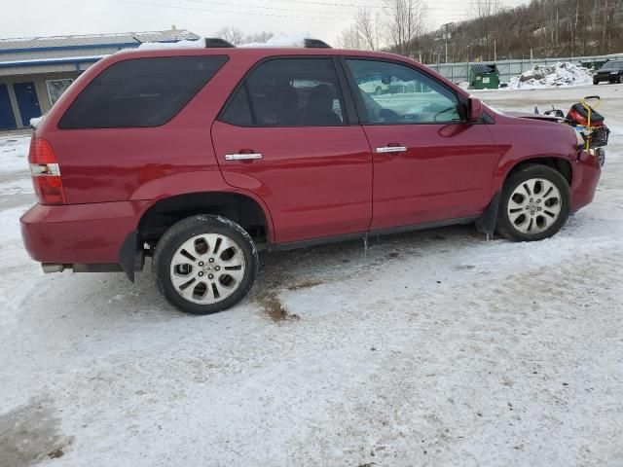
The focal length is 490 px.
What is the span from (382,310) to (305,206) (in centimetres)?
92

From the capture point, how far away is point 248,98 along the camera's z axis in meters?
3.40

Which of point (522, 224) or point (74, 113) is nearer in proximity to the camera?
point (74, 113)

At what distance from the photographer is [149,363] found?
114 inches

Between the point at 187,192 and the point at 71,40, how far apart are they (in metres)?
30.4

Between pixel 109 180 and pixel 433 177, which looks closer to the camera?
pixel 109 180

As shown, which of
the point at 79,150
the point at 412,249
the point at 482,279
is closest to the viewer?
the point at 79,150

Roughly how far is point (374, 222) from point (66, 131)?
2.23 meters

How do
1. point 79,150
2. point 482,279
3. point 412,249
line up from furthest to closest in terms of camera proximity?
1. point 412,249
2. point 482,279
3. point 79,150

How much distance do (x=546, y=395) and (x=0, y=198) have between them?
8480mm

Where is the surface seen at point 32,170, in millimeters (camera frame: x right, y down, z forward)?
(-1776, -400, 3113)

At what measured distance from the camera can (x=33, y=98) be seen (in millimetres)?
25938

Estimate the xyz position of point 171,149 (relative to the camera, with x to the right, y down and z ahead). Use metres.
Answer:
(-0.90, -0.55, 3.17)

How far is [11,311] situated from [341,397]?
9.05ft

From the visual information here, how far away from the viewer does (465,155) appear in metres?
3.97

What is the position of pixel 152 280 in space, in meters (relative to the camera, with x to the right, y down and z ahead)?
(-1.35, 0.40, 4.14)

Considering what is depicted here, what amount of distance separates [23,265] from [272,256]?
243 centimetres

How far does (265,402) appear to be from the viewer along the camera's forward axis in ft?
8.14

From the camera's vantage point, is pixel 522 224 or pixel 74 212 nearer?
pixel 74 212

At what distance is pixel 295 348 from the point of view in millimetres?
2953

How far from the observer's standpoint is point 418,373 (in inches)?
104

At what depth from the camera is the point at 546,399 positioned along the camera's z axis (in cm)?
237

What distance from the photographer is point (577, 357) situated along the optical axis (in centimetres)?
268
